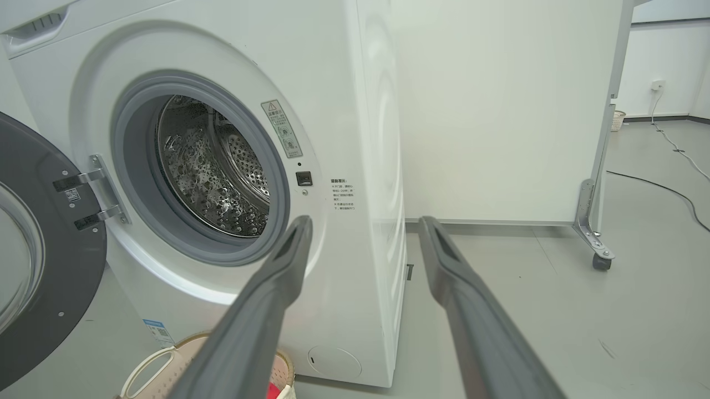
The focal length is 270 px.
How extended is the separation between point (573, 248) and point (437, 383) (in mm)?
725

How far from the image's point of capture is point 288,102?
0.341 metres

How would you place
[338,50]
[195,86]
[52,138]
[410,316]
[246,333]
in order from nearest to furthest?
[246,333], [338,50], [195,86], [52,138], [410,316]

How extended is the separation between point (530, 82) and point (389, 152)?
0.599 metres

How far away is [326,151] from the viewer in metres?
0.357

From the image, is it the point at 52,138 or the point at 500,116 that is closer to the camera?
the point at 52,138

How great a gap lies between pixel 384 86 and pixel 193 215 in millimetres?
465

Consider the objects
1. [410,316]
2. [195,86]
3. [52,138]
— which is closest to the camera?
[195,86]

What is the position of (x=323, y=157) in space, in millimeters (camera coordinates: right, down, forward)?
(-38, -81, 361)

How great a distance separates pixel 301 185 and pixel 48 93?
45.3cm

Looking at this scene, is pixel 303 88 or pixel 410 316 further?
pixel 410 316

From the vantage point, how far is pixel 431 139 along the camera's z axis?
0.927 metres

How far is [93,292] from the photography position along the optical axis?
487 mm

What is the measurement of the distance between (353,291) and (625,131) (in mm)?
3191

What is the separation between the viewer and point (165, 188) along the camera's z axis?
0.552 meters

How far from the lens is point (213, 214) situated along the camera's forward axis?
604 millimetres

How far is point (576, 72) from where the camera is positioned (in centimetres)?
74.6

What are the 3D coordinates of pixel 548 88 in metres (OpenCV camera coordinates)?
(0.582, -0.382, 0.782)

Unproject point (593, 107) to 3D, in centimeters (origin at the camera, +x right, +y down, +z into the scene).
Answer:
(71.9, -32.7, 77.2)

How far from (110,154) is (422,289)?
32.53 inches

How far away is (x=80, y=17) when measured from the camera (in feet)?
1.142

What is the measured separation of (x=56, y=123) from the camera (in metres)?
0.446

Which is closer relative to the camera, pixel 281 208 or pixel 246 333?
pixel 246 333
